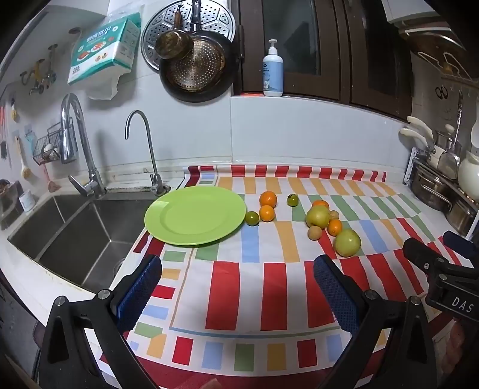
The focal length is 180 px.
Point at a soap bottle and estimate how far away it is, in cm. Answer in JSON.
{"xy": [271, 62], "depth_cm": 40.2}
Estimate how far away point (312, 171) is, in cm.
54.7
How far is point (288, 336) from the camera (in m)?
0.176
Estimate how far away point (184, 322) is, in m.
0.197
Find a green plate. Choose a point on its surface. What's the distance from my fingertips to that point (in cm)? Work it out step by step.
Where the fingertips would meet: at (237, 251), depth ≈ 13.1 cm
Green plate: at (193, 215), depth ≈ 39.4 cm
Forward = object depth - fingertip depth = 39.4 - 13.1 = 26.3 cm
Right of the fingertips ≈ -9.5 cm
Down from the fingertips ≈ -0.9 cm
Straight-line distance = sqrt(forward^2 + right^2 + down^2) = sqrt(26.3^2 + (-9.5)^2 + (-0.9)^2) = 28.0 cm
